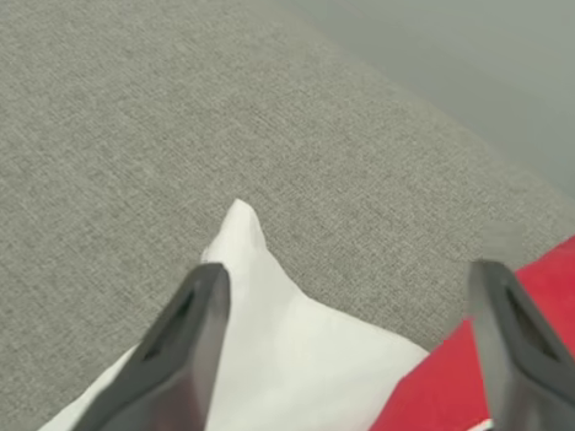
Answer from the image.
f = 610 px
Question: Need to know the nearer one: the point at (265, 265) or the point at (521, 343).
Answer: The point at (521, 343).

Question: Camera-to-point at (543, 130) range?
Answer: Around 56.6 centimetres.

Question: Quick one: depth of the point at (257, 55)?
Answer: Around 31.1 centimetres.

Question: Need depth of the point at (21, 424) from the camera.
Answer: Around 17.3 centimetres.

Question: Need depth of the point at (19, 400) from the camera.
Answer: Around 17.7 centimetres.

